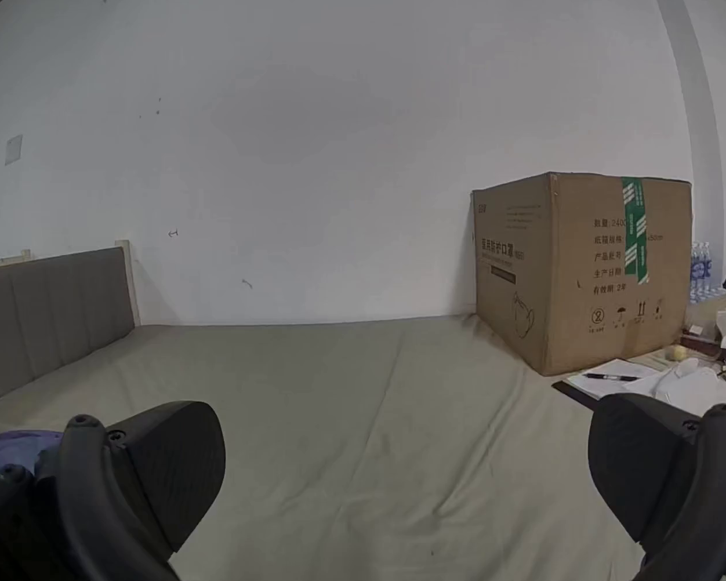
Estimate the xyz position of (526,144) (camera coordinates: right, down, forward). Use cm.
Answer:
(67.6, -59.7, 115.9)

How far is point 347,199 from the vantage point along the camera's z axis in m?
1.239

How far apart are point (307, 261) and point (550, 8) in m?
1.640

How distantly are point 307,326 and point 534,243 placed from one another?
86.9 cm

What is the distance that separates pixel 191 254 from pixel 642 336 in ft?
5.384

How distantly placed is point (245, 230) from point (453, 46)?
3.795 ft

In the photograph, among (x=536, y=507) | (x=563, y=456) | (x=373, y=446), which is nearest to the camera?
(x=536, y=507)

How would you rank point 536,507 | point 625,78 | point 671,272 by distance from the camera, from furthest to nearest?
point 625,78
point 671,272
point 536,507

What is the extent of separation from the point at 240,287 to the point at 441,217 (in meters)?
0.864

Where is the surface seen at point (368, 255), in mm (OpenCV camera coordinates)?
(21, -134, 1282)

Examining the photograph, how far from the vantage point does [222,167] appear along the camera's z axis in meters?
1.217

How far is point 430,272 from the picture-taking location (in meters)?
1.292

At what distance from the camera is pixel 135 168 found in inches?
47.89

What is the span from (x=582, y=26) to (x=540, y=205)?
4.134ft

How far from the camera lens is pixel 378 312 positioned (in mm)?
1326

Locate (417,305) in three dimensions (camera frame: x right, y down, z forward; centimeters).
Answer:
(21.7, 6.1, 131.8)

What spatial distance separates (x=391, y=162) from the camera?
1.203m

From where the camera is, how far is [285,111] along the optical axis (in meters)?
1.165

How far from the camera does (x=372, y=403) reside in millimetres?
704

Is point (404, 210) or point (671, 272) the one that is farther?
point (404, 210)

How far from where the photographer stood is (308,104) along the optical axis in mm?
1158

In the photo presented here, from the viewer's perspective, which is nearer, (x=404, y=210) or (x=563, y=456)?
(x=563, y=456)
